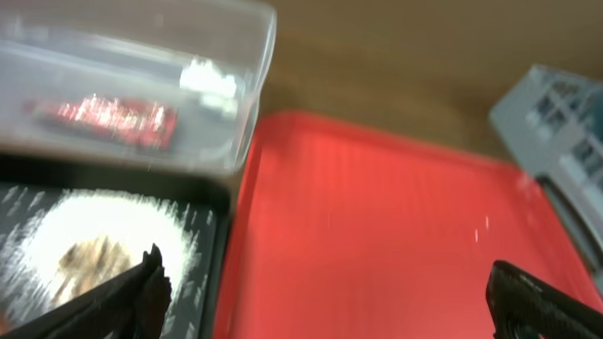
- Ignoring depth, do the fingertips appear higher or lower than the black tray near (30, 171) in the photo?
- lower
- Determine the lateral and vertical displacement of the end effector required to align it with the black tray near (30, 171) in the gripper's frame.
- 23.9 centimeters to the left, 5.2 centimeters down
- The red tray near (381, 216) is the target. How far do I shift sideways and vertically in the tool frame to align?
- 5.9 centimeters to the right, 14.5 centimeters down
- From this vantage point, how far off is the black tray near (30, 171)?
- 26.4 centimeters
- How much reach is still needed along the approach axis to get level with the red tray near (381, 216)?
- 23.3 centimeters
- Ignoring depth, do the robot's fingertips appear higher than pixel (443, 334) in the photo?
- yes
